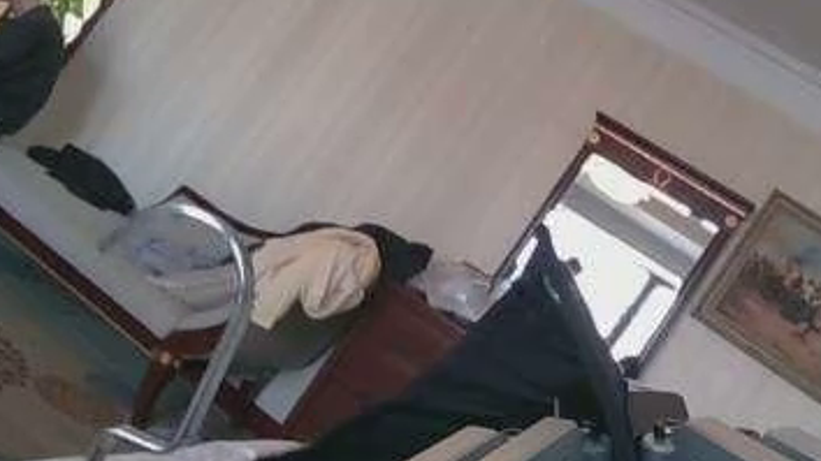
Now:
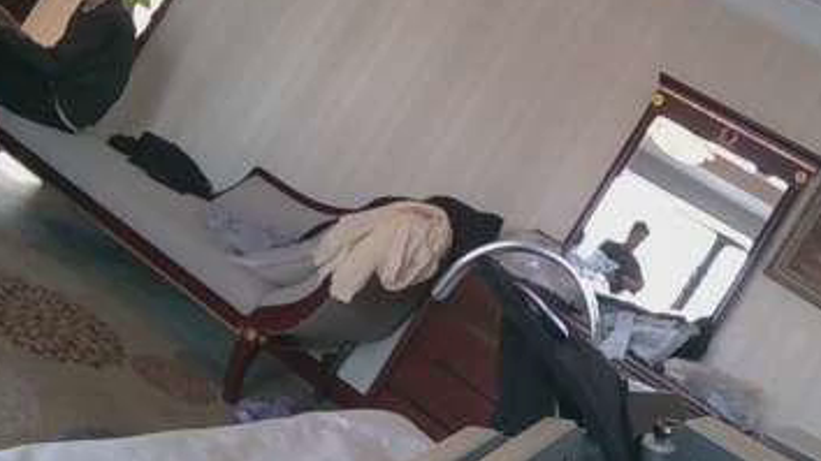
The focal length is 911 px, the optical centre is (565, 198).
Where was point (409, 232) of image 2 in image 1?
[336, 259]
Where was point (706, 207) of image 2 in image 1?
[639, 246]
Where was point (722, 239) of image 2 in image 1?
[654, 279]
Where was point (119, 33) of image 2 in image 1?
[45, 42]
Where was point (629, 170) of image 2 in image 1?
[563, 206]
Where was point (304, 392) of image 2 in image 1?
[220, 420]
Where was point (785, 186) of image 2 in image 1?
[715, 229]
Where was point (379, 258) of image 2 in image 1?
[303, 284]
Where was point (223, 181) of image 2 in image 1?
[147, 199]
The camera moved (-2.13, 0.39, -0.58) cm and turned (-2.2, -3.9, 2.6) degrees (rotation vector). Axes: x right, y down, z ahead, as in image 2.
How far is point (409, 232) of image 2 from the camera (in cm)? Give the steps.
Same point in image 1: (336, 259)
Lens distortion: small
Corrected for the turn = (336, 259) rotated by (2.2, 3.9, -2.6) degrees = (403, 232)
Disparity in x = 403 - 409 = -6 px, too small to triangulate
Depth ≈ 316.5 cm
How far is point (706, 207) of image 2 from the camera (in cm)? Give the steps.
Same point in image 1: (639, 246)
Lens distortion: small
Corrected for the turn = (639, 246) rotated by (2.2, 3.9, -2.6) degrees = (703, 206)
Disparity in x = 703 - 706 = -3 px, too small to triangulate
Depth ≈ 366.2 cm
